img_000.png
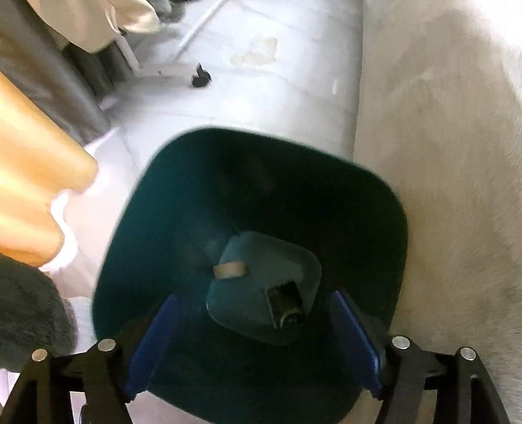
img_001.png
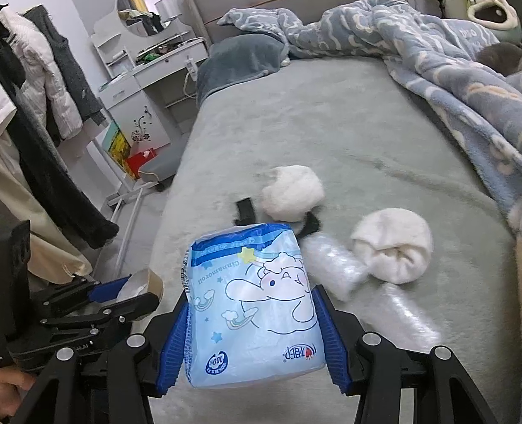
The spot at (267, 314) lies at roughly 10 centimeters from the camera.
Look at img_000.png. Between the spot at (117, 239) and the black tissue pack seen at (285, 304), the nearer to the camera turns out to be the spot at (117, 239).
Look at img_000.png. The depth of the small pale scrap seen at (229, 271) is 42 centimeters.
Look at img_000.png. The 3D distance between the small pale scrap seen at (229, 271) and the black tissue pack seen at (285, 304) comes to 11 centimeters.
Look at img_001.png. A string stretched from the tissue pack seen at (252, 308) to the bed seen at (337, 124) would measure 39 centimeters.
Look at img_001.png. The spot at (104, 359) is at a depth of 6 centimeters.
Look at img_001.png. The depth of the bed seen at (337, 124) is 41 centimeters.
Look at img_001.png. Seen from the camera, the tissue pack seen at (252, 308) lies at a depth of 10 centimeters.
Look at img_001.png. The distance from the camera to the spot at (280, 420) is 14 centimeters.
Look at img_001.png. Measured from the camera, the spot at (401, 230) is 18 centimeters away.
